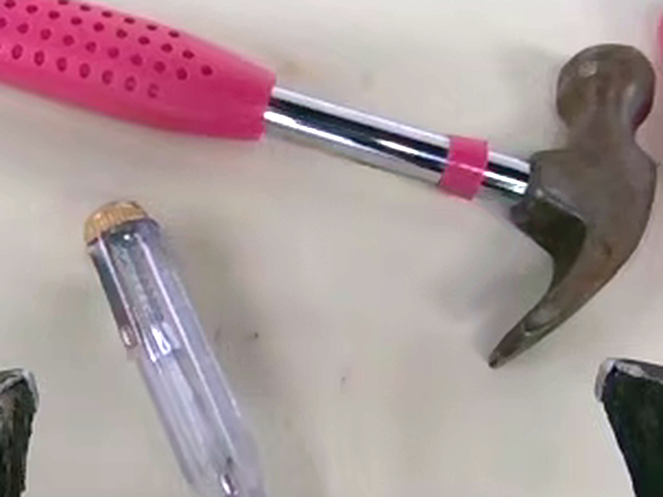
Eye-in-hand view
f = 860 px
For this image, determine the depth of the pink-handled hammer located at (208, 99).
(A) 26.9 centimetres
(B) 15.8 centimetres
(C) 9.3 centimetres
B
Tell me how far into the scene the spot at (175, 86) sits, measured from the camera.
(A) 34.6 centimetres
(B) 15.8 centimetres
B
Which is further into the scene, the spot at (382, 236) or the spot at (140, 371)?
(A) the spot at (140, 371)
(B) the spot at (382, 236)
B
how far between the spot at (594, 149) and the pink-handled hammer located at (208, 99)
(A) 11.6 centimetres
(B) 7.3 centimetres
B
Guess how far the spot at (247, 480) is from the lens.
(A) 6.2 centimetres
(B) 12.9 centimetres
B
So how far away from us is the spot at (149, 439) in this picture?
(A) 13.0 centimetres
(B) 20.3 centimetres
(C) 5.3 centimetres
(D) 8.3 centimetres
A
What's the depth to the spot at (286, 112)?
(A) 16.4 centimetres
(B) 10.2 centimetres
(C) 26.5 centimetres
A
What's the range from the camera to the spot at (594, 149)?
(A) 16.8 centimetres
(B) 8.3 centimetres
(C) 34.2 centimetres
A
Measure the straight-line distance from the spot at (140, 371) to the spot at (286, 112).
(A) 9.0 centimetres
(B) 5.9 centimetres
B
